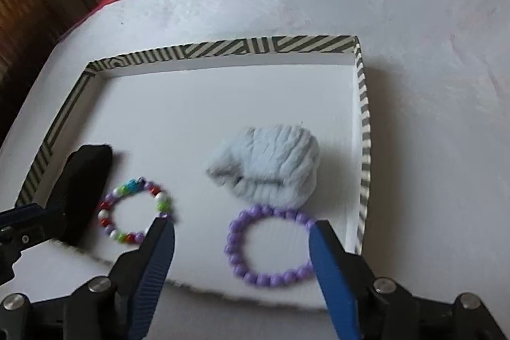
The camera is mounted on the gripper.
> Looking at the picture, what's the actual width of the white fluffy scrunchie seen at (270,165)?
about 2.1 inches
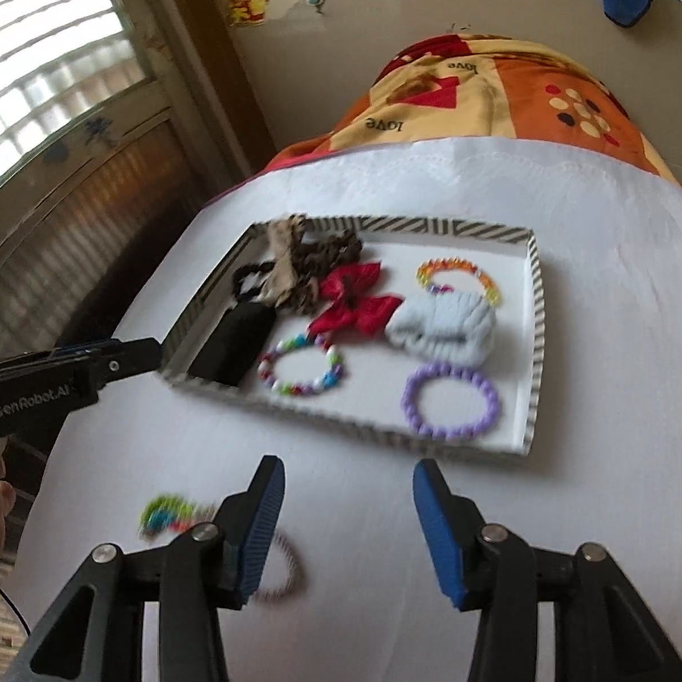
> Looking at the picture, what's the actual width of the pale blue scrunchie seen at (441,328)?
about 2.1 inches
